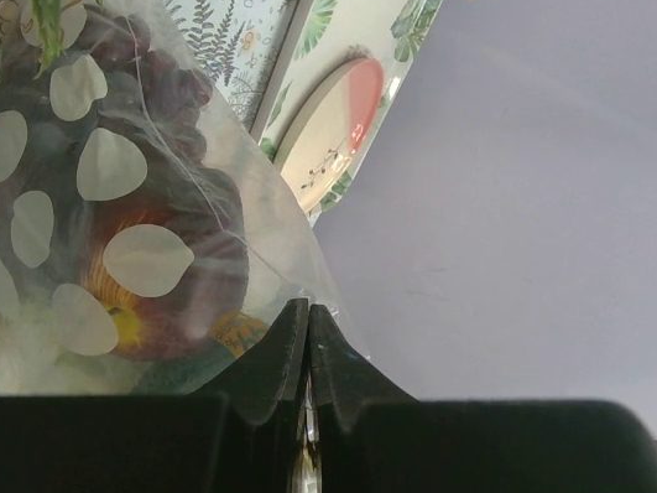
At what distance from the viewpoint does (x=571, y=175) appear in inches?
26.17

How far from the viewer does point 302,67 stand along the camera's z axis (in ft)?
1.44

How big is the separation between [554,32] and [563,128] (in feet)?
0.41

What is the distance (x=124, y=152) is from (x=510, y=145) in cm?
61.1

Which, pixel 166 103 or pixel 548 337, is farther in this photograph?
pixel 548 337

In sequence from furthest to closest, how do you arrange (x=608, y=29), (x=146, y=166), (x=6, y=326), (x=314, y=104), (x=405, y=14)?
1. (x=608, y=29)
2. (x=405, y=14)
3. (x=314, y=104)
4. (x=6, y=326)
5. (x=146, y=166)

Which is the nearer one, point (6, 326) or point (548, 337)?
point (6, 326)

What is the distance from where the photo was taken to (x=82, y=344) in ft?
0.62

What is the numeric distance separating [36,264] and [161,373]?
74 millimetres

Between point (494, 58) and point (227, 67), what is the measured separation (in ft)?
1.51

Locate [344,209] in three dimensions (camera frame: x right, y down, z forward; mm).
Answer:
(25, -59, 784)

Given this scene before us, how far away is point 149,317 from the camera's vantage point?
0.18m

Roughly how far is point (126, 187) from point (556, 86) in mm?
638

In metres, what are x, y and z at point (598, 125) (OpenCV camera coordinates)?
(0.355, -0.159, 0.646)

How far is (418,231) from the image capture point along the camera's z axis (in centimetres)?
74.8

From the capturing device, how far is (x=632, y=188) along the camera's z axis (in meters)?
0.64

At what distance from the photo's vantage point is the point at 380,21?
0.52 m

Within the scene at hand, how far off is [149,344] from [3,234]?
0.294ft

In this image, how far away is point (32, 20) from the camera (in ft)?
0.68

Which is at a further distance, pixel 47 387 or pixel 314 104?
pixel 314 104

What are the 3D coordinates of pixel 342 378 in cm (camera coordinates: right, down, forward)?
(0.2, 2.3, 8.5)

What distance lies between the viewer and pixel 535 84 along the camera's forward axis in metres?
0.67

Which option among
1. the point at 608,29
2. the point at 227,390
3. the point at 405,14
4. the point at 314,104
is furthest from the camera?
the point at 608,29
